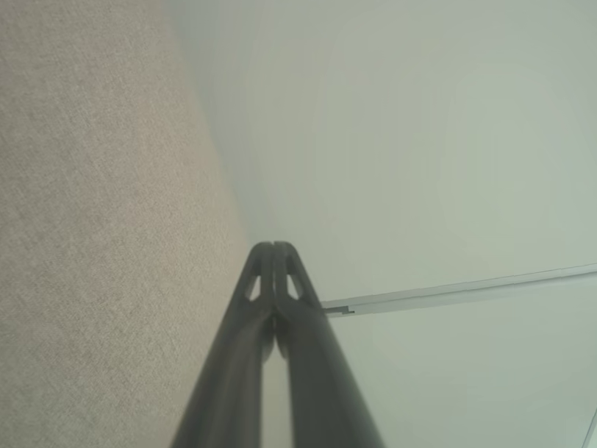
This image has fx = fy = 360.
**In terms of distance from the camera, does the surface at (53, 210) exceed the surface at (367, 368)?
A. No
B. Yes**
A

**What depth does the camera see the surface at (370, 320) at?
A. 55 inches
B. 78 inches
C. 39 inches**
C

**Judging by depth only, is the surface at (65, 246) nearer to the viewer than the surface at (37, 394)?
A. No
B. Yes**
A

